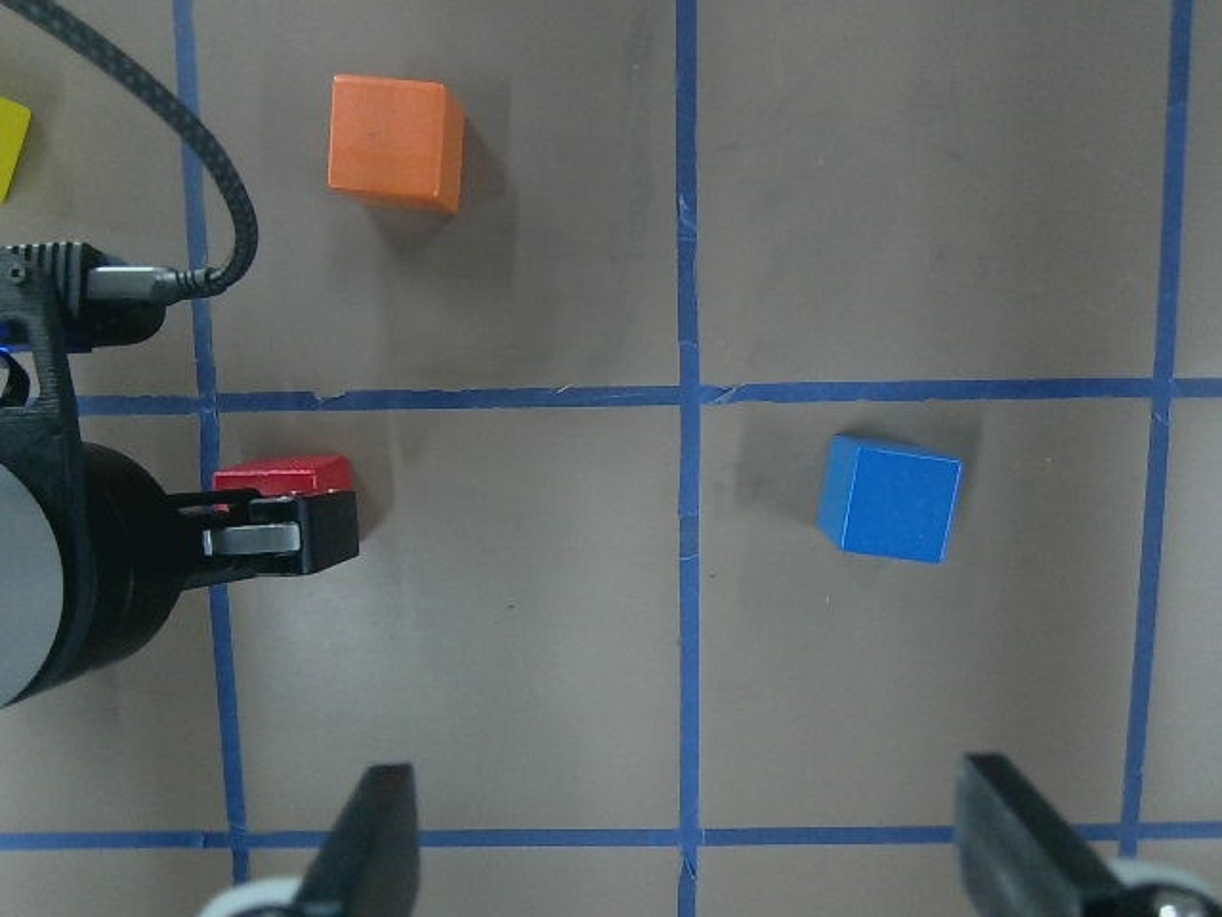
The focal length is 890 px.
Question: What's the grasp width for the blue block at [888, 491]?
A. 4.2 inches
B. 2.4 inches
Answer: B

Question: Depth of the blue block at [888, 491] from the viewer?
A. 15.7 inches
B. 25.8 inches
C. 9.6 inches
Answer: A

